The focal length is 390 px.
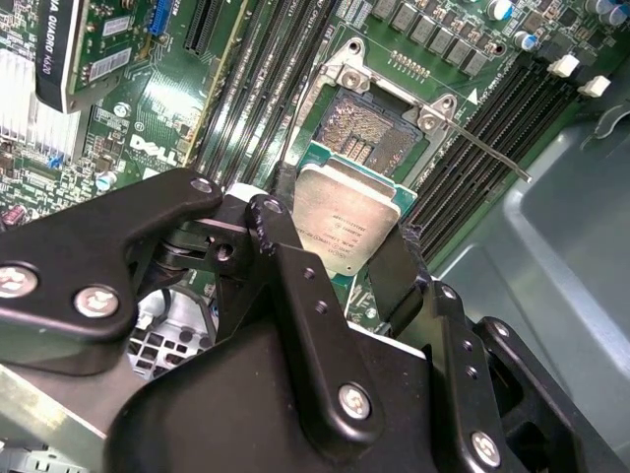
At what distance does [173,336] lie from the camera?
0.31m

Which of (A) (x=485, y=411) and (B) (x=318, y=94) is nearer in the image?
(A) (x=485, y=411)

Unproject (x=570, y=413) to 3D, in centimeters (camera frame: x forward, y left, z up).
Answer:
(9.1, -6.1, -4.2)

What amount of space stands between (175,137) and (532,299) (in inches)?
7.87

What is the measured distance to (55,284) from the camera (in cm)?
6.0

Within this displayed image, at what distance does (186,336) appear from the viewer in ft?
1.04

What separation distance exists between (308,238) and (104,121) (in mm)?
137

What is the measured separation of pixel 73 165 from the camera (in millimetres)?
221

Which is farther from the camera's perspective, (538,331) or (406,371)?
(538,331)

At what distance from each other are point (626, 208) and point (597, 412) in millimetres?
85

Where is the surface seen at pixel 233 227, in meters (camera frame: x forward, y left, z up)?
(0.106, 0.022, 0.002)

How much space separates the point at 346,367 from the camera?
0.221 feet

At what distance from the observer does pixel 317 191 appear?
0.14m

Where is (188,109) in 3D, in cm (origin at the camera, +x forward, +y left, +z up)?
(20.3, 6.6, 6.5)

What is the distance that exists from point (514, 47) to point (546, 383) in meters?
0.16

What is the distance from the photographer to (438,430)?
73 mm

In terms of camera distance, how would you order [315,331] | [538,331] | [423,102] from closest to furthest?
1. [315,331]
2. [538,331]
3. [423,102]

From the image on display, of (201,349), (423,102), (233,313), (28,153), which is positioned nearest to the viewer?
(233,313)

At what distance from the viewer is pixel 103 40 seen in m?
0.13

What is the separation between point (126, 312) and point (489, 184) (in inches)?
8.24

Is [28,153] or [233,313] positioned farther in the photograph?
[28,153]

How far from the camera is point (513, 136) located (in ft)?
0.68

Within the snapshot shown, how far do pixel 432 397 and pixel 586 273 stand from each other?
12.8 centimetres
